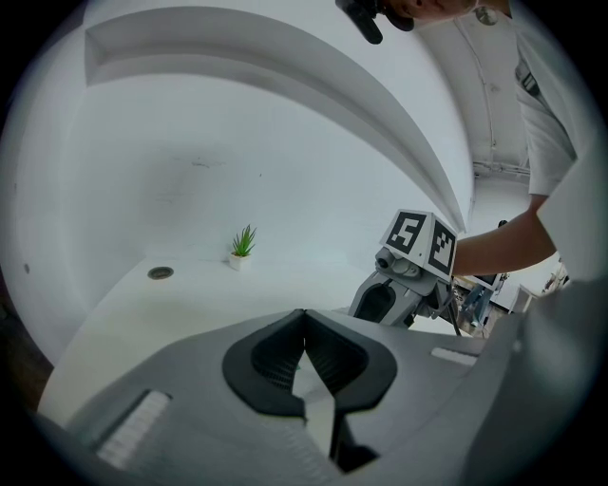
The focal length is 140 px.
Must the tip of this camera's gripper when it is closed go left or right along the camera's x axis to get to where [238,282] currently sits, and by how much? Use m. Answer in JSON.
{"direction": "left", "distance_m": 0.176}

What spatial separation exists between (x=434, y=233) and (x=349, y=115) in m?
0.641

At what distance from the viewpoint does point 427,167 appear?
818 mm

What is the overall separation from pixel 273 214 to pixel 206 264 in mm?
263

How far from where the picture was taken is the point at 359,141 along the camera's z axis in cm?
54.0

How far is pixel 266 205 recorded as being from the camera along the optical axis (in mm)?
446

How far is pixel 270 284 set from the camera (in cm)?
37.4

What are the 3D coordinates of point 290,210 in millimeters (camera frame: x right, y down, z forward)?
(-47, -108, 487)

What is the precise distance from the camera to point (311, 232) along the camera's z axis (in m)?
0.549

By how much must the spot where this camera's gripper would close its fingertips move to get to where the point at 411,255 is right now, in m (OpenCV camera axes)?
(0.115, -0.037, 0.030)

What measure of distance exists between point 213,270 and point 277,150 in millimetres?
416

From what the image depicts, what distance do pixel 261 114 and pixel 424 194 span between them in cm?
128.4

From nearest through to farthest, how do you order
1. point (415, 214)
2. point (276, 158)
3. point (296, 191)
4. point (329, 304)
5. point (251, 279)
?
point (415, 214), point (329, 304), point (251, 279), point (276, 158), point (296, 191)

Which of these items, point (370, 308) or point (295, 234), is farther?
point (295, 234)

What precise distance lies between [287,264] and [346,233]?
0.999 ft

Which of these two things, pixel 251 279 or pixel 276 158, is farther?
pixel 276 158

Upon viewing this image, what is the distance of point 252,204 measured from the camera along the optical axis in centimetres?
42.5

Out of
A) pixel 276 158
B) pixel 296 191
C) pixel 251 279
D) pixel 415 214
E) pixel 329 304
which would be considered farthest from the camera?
pixel 296 191

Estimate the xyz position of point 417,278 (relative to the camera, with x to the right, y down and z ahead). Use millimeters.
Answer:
(137, 45, 144)

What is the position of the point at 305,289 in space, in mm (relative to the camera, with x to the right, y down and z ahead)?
(5, 136, 385)

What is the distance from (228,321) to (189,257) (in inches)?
11.25

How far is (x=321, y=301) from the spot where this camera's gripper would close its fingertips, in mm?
260

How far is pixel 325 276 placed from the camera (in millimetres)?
493

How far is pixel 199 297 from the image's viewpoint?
0.825ft

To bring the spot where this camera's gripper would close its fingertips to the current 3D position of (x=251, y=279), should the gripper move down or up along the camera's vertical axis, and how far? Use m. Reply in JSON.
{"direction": "down", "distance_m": 0.052}

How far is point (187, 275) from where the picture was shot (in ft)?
1.000

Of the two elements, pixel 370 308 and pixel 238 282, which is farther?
pixel 238 282
